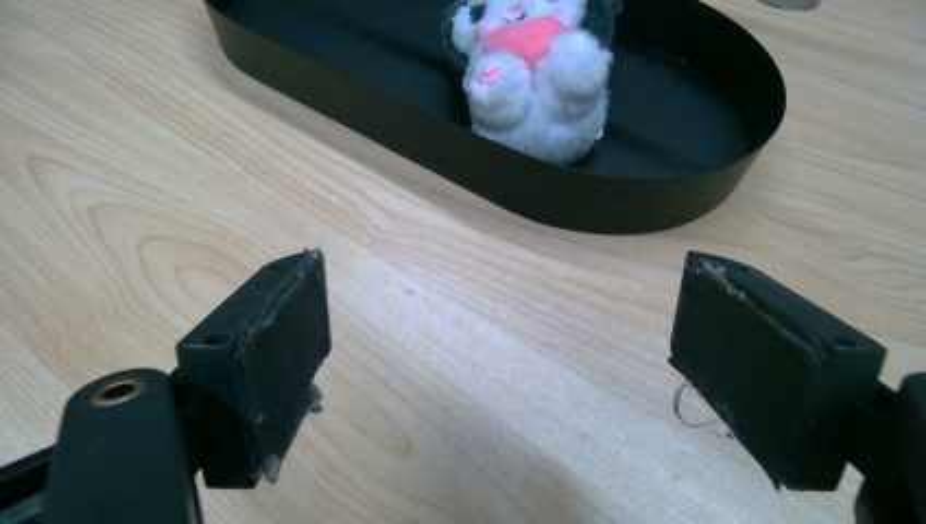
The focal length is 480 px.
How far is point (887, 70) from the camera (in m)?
0.26
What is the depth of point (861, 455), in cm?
6.3
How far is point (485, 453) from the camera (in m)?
0.13
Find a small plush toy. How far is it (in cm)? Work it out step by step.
Location: (536, 60)
Opposite edges: (464, 81), (606, 81)
Apparent size = 606 - 464 = 142 px
Physical size ≈ 4.8 cm
Distance = focal length * physical size / apparent size = 480 * 4.8 / 142 = 16.2 cm
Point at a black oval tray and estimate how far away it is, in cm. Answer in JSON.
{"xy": [348, 55], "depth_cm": 24.7}
